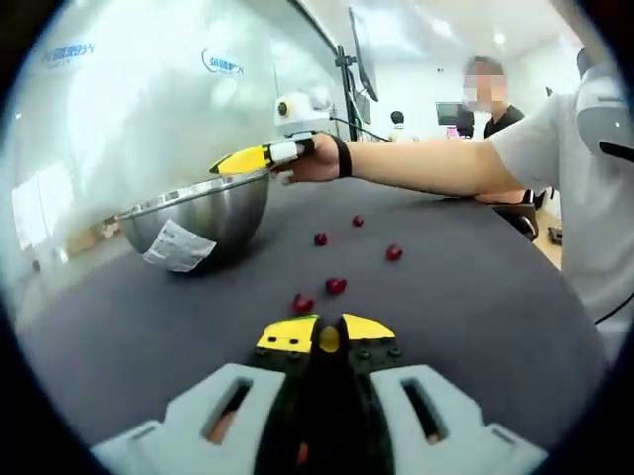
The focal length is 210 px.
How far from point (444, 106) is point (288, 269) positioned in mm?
3413

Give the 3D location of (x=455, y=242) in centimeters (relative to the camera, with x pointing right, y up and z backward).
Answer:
(14.6, -1.6, -19.8)

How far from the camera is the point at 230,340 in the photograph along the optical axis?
4.49 inches

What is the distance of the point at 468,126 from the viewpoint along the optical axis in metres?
2.34

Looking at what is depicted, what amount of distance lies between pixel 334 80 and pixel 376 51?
1564mm

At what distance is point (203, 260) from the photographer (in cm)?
17.6

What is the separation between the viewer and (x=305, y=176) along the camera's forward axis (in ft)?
1.10

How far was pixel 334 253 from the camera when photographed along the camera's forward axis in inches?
8.56

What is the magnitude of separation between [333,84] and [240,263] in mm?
2555

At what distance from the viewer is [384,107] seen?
3.31 metres

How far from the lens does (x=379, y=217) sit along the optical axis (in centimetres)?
30.6

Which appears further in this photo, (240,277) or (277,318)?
(240,277)

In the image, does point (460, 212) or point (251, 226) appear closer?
point (251, 226)

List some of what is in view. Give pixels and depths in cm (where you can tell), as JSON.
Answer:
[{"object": "frosted glass wall", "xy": [149, 89]}, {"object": "steel bowl", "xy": [213, 213], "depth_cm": 15.4}]

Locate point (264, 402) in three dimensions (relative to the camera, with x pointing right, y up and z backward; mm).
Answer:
(-17, -49, -42)

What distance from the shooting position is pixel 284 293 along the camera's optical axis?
0.16 m

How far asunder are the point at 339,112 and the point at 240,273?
8.693 feet

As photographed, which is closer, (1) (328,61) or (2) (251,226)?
(2) (251,226)
